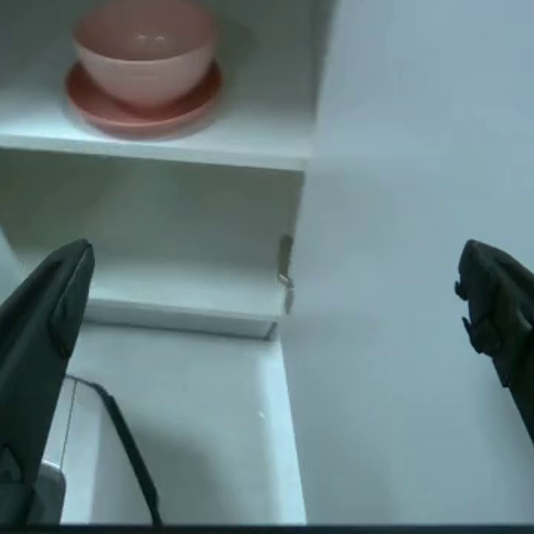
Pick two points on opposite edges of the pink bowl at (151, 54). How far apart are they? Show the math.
Physical span ≈ 12.1 cm
Opposite edges: (79, 54), (212, 54)
Span in the image = 212 - 79 = 133 px
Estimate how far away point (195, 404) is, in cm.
73.3
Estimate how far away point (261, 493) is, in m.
0.66
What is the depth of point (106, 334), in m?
0.80
